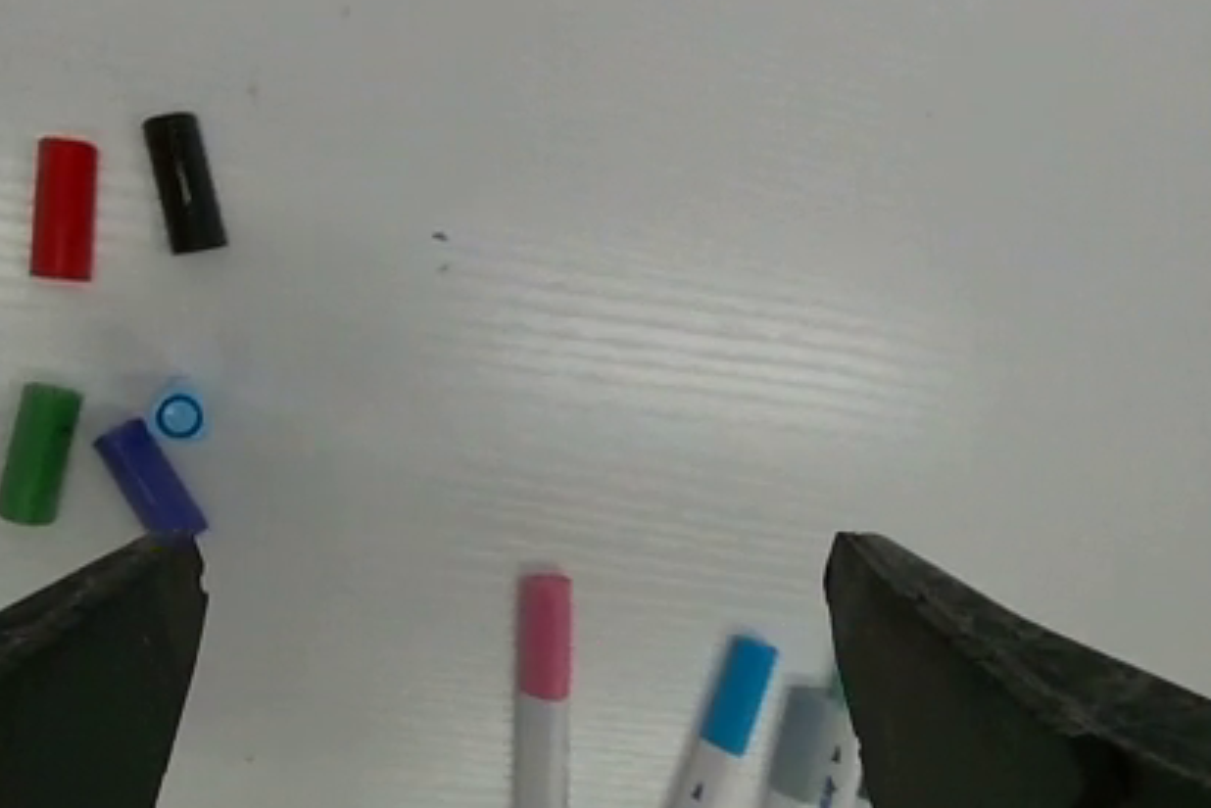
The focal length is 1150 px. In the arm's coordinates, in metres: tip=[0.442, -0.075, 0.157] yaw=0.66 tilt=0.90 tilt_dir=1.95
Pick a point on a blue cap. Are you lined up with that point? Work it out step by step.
Blue cap: pixel (748, 659)
Where the gripper would land if it went straight down: (347, 478)
Gap right in the image ≈ 0.108 m
Gap up in the image ≈ -0.053 m
Image right, in the arm's axes = (cos(yaw), sin(yaw)) = (cos(0.66), sin(0.66)) = (0.790, 0.613)
Image up, in the arm's axes = (-sin(yaw), cos(yaw)) = (-0.613, 0.790)
Move = gap right × image right + gap up × image up = 0.108 × (0.790, 0.613) + (-0.053) × (-0.613, 0.790) = (0.118, 0.024) m
Goal = tip + move = (0.442, -0.075) + (0.118, 0.024) = (0.560, -0.051) m
Length of the move = √(0.118² + 0.024²) = 0.120 m
Lined up (within 0.02 m)? 0.120 ≥ 0.02, so no
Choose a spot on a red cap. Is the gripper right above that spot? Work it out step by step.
Red cap: pixel (69, 163)
Where the gripper would land if it went straight down: (347, 478)
Gap right in the image ≈ -0.059 m
Gap up in the image ≈ 0.070 m
Image right, in the arm's axes = (cos(yaw), sin(yaw)) = (cos(0.66), sin(0.66)) = (0.790, 0.613)
Image up, in the arm's axes = (-sin(yaw), cos(yaw)) = (-0.613, 0.790)
Move = gap right × image right + gap up × image up = -0.059 × (0.790, 0.613) + 0.070 × (-0.613, 0.790) = (-0.090, 0.019) m
Goal = tip + move = (0.442, -0.075) + (-0.090, 0.019) = (0.352, -0.056) m
Length of the move = √((-0.090)² + 0.019²) = 0.092 m
Lined up (within 0.02 m)? 0.092 ≥ 0.02, so no
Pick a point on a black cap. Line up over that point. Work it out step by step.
Black cap: pixel (174, 139)
Where the gripper would land if it went straight down: (347, 478)
Gap right in the image ≈ -0.038 m
Gap up in the image ≈ 0.076 m
Image right, in the arm's axes = (cos(yaw), sin(yaw)) = (cos(0.66), sin(0.66)) = (0.790, 0.613)
Image up, in the arm's axes = (-sin(yaw), cos(yaw)) = (-0.613, 0.790)
Move = gap right × image right + gap up × image up = -0.038 × (0.790, 0.613) + 0.076 × (-0.613, 0.790) = (-0.077, 0.037) m
Goal = tip + move = (0.442, -0.075) + (-0.077, 0.037) = (0.365, -0.038) m
Length of the move = √((-0.077)² + 0.037²) = 0.085 m
Lined up before the move (within 0.02 m)? 0.085 ≥ 0.02, so no
